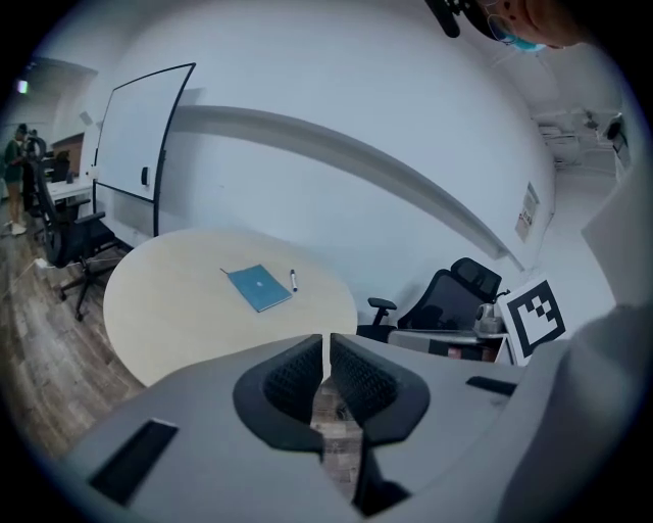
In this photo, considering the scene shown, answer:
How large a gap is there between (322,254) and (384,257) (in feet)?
1.633

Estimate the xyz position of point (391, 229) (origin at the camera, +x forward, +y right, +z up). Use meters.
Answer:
(1.118, 0.485, 0.237)

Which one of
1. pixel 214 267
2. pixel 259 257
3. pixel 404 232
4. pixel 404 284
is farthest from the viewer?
pixel 404 284

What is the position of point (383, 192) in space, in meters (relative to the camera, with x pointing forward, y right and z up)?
(1.011, 0.393, 0.482)

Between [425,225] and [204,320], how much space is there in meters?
1.444

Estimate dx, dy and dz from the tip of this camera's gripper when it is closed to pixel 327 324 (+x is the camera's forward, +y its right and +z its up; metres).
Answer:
(0.406, -0.011, -0.172)

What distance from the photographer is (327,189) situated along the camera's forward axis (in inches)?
39.01

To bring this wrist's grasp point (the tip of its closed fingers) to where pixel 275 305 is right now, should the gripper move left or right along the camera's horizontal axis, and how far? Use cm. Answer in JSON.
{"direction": "left", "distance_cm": 18.7}

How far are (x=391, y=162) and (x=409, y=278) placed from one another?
0.969 m

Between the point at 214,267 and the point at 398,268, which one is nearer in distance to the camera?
the point at 214,267

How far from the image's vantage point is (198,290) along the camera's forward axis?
16.31 inches

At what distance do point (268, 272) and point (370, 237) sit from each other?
79.0 centimetres

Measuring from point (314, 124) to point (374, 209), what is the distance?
2.239 feet

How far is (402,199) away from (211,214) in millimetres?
1452

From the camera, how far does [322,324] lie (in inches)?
20.01

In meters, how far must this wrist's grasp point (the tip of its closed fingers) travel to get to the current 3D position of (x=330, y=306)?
0.521

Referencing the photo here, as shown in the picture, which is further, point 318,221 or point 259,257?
point 318,221

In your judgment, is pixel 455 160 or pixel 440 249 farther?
pixel 440 249

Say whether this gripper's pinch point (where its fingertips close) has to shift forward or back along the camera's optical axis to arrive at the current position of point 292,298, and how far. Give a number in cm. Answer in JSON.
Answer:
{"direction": "forward", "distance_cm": 46.2}

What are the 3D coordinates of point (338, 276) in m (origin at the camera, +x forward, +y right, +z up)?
(0.898, 0.061, -0.095)

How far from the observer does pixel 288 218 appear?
1.053 metres

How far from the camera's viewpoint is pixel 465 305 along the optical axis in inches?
32.61

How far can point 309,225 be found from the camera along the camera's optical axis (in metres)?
1.079

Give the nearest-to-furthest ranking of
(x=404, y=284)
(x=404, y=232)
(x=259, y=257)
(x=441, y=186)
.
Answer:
(x=259, y=257), (x=441, y=186), (x=404, y=232), (x=404, y=284)

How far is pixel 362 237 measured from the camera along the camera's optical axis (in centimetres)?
113.4

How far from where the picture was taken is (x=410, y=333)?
0.149 meters

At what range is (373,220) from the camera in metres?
1.087
